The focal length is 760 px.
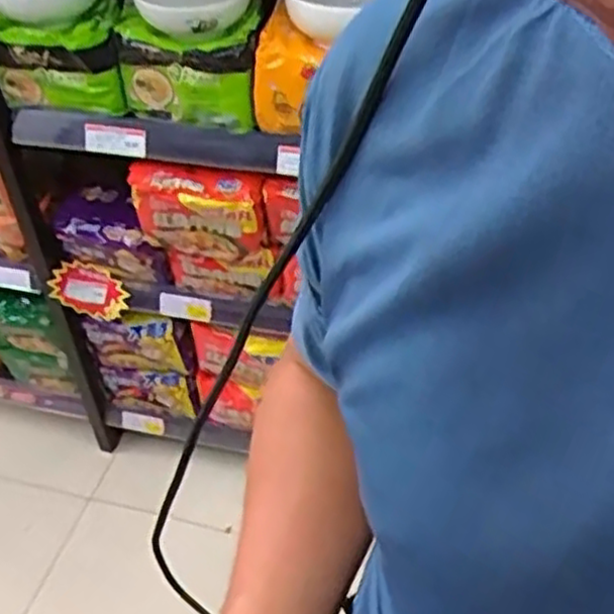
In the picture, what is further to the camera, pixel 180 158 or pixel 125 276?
pixel 125 276

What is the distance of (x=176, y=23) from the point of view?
0.96 metres

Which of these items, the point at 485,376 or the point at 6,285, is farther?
the point at 6,285

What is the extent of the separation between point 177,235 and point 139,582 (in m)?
0.77

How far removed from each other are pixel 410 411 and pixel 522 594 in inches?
2.75

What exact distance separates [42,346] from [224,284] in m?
0.45

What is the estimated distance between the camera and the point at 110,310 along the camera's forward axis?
1.30 metres

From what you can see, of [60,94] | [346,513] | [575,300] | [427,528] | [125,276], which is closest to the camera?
[575,300]

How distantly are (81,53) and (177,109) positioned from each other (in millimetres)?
144

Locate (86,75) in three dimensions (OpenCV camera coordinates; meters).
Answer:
(-0.294, -0.309, 1.006)

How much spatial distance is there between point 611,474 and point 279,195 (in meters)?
0.87

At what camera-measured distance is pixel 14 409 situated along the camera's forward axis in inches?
62.24

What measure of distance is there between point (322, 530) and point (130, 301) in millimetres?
897

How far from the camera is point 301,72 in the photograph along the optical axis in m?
0.95

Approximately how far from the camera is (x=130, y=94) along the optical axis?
105.0 cm

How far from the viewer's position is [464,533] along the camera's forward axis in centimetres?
26.4

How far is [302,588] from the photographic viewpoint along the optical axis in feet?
1.35

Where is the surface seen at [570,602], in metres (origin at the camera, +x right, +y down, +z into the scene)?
(0.083, 0.093, 0.242)

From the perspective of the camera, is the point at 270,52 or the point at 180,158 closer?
the point at 270,52

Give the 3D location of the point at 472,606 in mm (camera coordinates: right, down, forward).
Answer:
(59, 106, 273)

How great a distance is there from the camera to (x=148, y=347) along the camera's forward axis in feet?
4.39

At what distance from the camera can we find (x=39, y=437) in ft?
5.15

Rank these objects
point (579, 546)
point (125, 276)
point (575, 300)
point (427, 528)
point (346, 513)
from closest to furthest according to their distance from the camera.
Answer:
point (575, 300), point (579, 546), point (427, 528), point (346, 513), point (125, 276)
